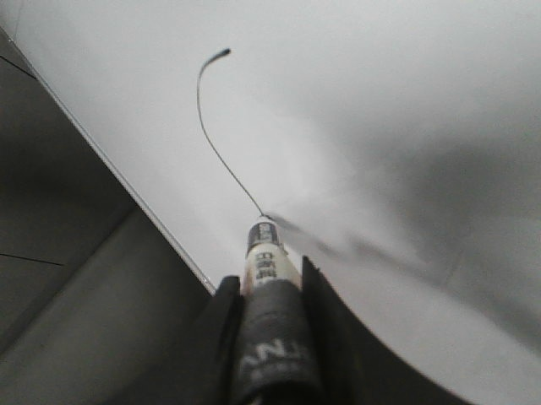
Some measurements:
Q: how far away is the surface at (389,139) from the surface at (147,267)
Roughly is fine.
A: 1225 mm
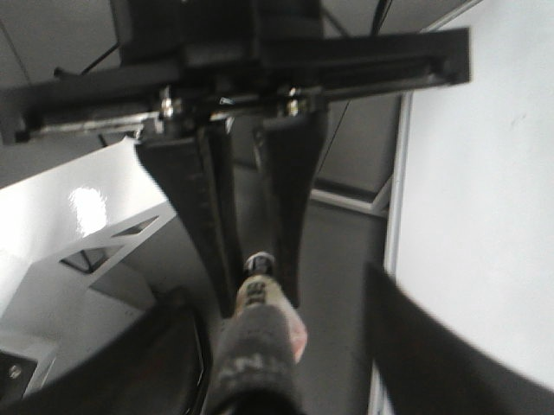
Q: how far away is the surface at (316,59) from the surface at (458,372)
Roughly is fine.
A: 88 mm
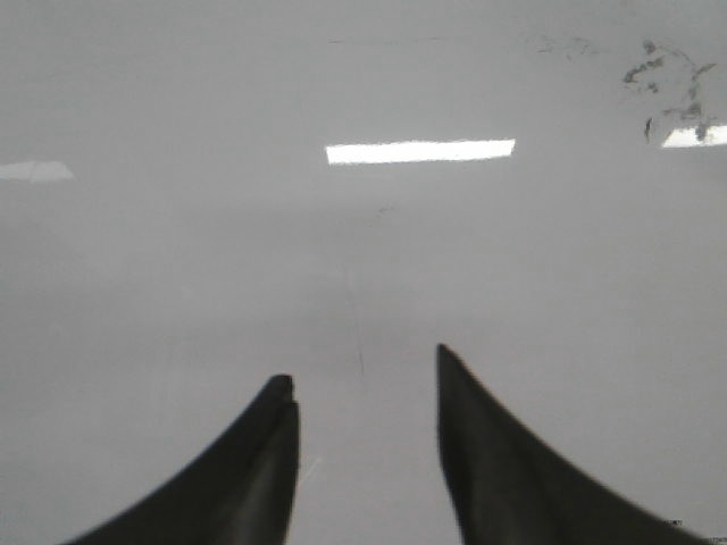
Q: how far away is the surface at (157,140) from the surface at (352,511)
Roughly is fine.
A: 258 mm
